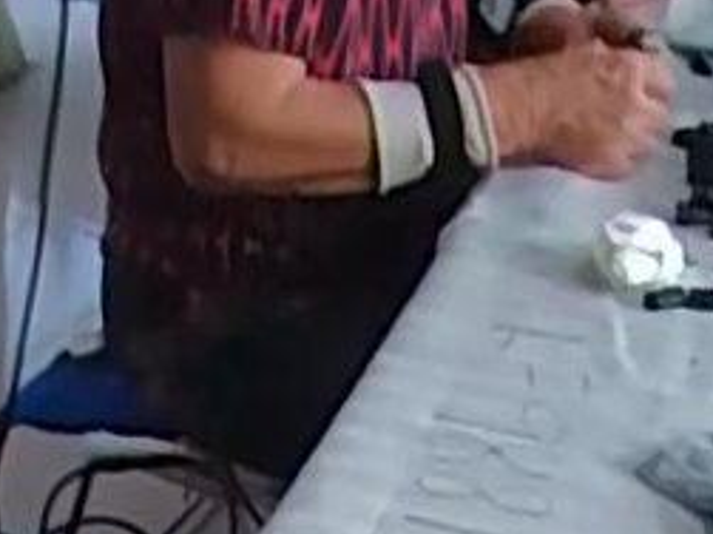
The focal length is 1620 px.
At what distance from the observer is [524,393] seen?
77.5cm

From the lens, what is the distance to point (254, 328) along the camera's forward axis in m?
1.151

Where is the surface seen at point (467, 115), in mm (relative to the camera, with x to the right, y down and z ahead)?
(72, -99, 1057)

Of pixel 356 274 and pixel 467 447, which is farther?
pixel 356 274

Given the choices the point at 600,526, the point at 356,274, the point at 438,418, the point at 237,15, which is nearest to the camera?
the point at 600,526

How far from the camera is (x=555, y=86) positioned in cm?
103.5

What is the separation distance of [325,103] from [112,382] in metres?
0.302

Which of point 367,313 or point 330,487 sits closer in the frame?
point 330,487

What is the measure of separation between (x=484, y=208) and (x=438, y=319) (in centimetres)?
18.5

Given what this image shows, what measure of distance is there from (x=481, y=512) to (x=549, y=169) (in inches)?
17.16

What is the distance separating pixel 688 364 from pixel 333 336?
360 millimetres

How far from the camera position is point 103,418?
4.000 feet

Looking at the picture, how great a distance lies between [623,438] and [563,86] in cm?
35.2

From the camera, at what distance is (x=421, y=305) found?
867mm

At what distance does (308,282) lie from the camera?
1121 mm

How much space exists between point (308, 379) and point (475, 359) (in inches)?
14.16

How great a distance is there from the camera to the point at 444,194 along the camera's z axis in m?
1.068

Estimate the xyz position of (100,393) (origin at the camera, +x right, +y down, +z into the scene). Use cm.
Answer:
(-18.8, 9.4, 121.5)

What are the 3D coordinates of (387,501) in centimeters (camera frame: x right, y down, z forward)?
(1.3, 9.8, 67.7)

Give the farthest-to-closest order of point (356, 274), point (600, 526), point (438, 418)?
point (356, 274), point (438, 418), point (600, 526)

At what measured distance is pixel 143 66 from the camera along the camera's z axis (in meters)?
1.053

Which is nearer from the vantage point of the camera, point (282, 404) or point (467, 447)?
point (467, 447)

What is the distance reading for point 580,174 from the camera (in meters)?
1.092
